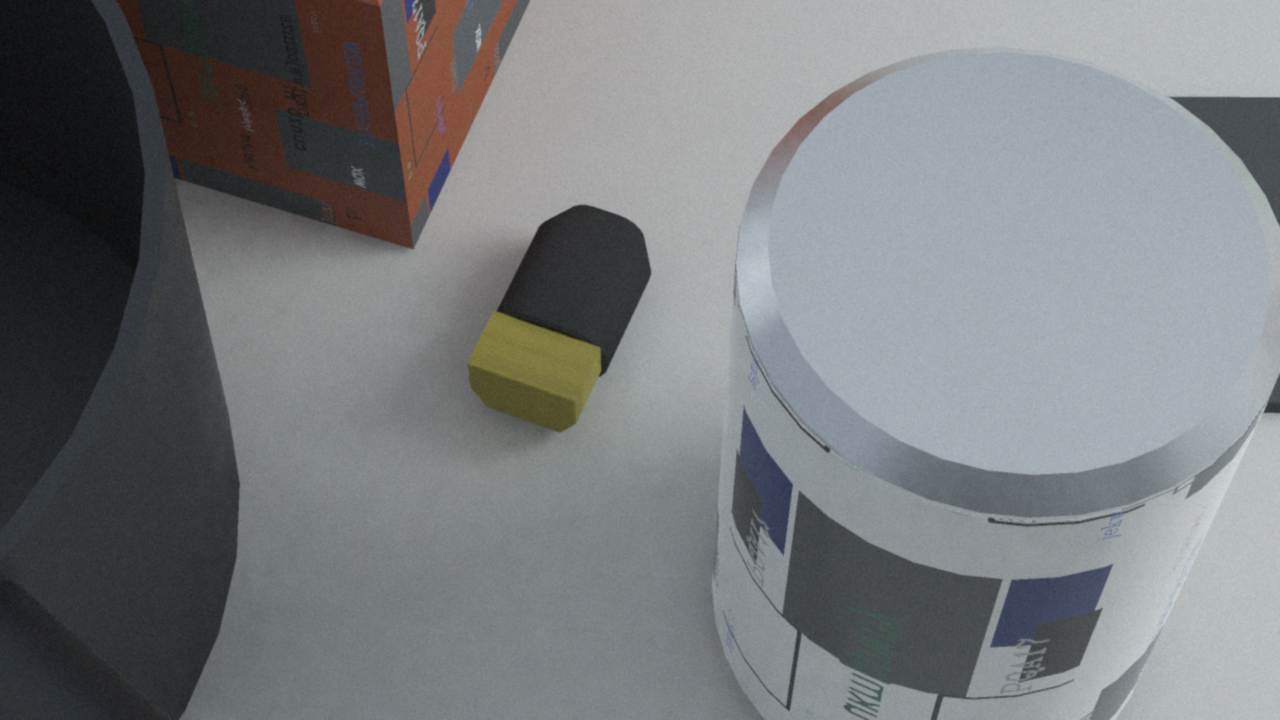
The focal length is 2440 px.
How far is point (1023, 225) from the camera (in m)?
0.323
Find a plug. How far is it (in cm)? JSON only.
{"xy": [561, 317], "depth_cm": 42.5}
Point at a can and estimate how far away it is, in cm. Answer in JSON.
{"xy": [983, 389], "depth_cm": 31.0}
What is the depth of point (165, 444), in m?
0.354
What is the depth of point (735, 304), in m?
0.328
